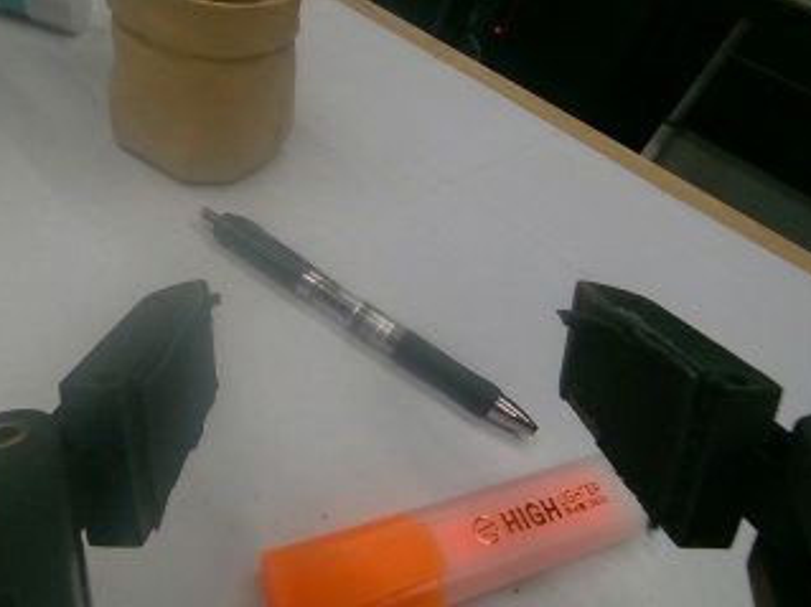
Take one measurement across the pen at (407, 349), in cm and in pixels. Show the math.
True size ~ 14.9 cm
Edges: (202, 211), (531, 433)
Size in the image = sqrt((531 - 202)**2 + (433 - 211)**2) = 397 px
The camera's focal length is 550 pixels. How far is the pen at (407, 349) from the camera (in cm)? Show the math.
Distance = focal length * true size / size in the image = 550 * 14.9 / 397 = 20.6 cm
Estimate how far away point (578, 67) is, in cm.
161.0
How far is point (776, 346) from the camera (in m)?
0.268
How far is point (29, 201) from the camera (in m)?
0.210
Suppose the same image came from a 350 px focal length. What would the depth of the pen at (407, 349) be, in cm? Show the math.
Distance = focal length * true size / size in the image = 350 * 14.9 / 397 = 13.1 cm
